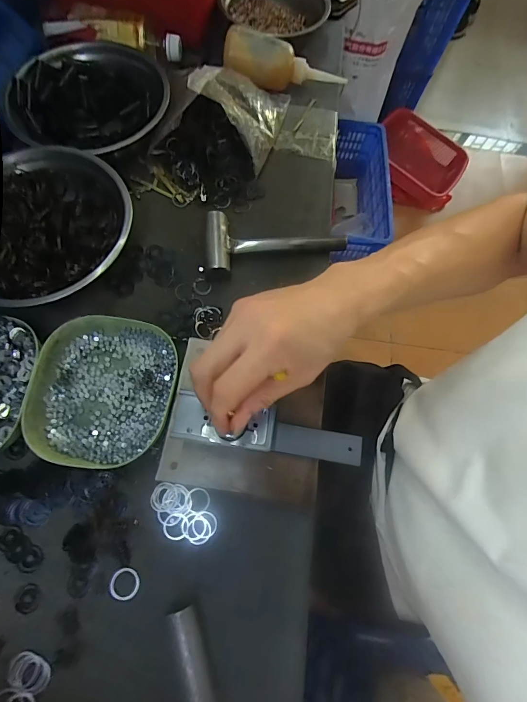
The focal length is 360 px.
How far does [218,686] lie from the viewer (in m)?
0.29

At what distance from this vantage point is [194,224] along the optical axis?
1.502 feet

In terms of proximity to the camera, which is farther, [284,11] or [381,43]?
[381,43]

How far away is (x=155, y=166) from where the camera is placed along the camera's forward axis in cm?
47.1

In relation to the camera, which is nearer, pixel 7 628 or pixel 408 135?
pixel 7 628

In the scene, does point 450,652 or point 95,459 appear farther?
point 95,459

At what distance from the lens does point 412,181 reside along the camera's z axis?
1385 millimetres

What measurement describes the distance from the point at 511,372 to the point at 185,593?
33.7cm

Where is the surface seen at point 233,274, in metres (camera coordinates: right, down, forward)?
(-0.037, -0.092, 0.436)

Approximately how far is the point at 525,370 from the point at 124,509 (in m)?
0.37

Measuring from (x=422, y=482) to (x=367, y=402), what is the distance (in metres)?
0.13

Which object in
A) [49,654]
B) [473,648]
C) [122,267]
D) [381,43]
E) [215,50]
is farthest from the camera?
[381,43]

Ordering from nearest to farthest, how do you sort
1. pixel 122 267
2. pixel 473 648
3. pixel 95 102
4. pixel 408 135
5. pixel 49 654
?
1. pixel 473 648
2. pixel 49 654
3. pixel 122 267
4. pixel 95 102
5. pixel 408 135

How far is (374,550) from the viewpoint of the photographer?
0.45 meters

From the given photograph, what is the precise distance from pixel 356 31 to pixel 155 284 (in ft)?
3.36

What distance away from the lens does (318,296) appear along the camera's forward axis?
11.14 inches

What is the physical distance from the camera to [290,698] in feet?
0.96

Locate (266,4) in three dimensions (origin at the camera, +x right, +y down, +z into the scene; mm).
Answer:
(3, -545, 577)

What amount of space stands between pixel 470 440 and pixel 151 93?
0.58m

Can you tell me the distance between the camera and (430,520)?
0.34m

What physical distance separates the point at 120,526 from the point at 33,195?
14.80 inches

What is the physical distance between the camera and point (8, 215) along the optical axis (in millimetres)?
386

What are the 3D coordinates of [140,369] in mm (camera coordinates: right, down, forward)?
(-132, 20, 385)
